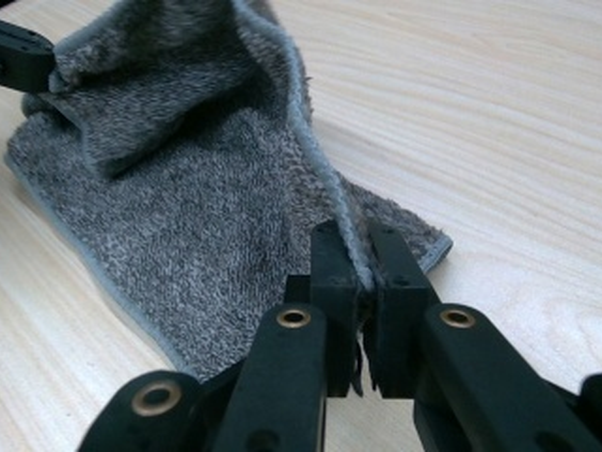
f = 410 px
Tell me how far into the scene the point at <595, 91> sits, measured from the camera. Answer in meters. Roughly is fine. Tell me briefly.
The distance from the camera to the point at <595, 91> is 0.24 meters.

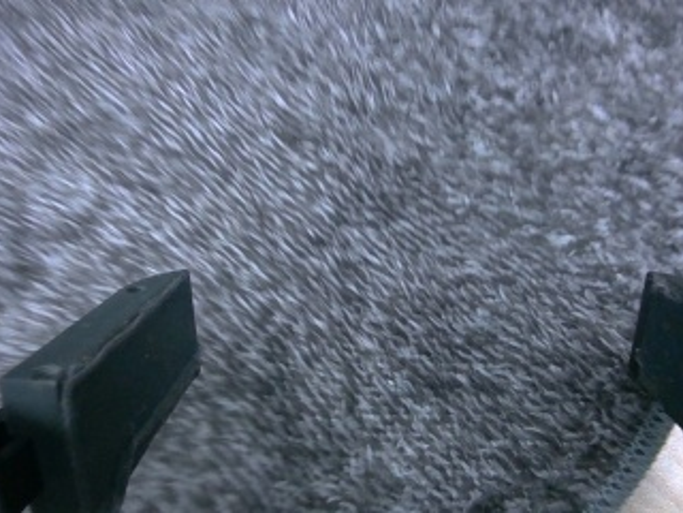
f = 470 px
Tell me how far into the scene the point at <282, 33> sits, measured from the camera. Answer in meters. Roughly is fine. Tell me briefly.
The distance from the camera to the point at <282, 33> is 0.16 meters.

